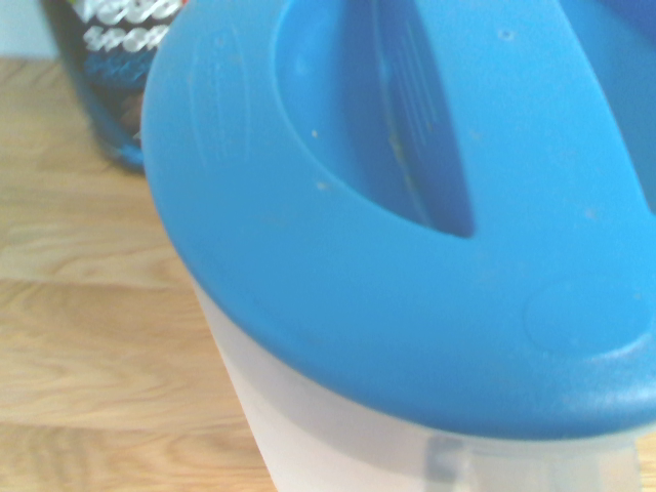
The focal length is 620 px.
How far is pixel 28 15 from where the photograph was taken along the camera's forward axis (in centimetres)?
56.3

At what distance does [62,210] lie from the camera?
469mm

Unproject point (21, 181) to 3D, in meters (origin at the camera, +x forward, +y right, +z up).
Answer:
(0.483, -0.237, 0.045)

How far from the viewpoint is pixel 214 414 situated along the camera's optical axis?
0.382 m

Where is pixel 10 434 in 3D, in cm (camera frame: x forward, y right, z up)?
(36.9, -18.8, -11.4)

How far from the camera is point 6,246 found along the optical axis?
44.7 centimetres

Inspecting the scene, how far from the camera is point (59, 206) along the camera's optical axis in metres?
0.472

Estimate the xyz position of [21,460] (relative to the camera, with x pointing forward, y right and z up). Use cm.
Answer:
(36.1, -17.7, -12.7)

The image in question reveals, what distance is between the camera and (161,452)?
1.205 feet

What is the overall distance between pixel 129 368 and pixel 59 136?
0.733ft

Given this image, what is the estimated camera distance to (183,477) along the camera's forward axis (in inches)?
14.18

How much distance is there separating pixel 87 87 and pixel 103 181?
0.271 feet

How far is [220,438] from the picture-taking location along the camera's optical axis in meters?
0.374

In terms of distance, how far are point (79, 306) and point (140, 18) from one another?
0.192 m

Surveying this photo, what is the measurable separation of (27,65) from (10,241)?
19.7 centimetres

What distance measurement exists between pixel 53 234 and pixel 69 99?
5.69 inches

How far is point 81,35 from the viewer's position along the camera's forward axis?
15.58 inches

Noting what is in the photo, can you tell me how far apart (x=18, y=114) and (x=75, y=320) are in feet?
0.698
